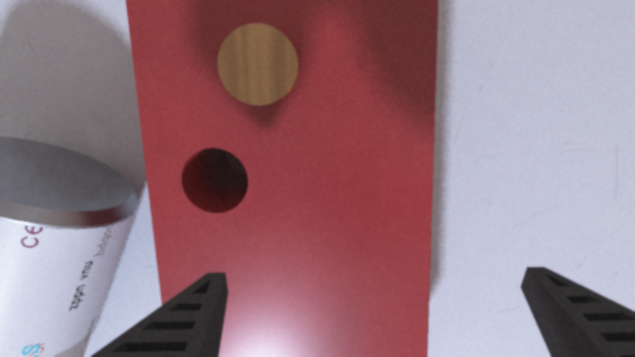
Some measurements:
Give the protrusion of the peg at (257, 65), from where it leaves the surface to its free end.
0.7 cm.
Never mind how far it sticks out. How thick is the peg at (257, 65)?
2.4 cm.
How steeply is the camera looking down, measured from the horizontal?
77 deg.
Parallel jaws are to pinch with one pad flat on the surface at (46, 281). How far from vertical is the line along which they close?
46 deg.
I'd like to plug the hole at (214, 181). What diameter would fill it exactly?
2.2 cm.
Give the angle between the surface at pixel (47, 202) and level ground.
90 deg.
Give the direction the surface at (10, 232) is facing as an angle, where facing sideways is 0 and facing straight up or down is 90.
69 deg.
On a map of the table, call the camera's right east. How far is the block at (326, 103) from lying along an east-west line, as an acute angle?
88 deg.
